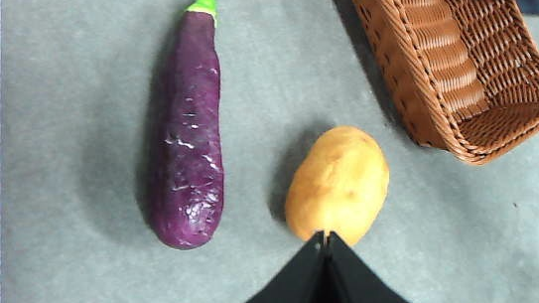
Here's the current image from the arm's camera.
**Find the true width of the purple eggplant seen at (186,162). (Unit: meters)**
~0.032 meters

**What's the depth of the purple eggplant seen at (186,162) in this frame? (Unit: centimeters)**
~23.0 centimeters

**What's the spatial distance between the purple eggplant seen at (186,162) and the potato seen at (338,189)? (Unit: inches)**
~3.5 inches

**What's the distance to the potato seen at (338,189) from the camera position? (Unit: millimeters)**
~269 millimeters

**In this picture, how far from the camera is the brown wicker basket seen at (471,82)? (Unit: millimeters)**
~461 millimeters

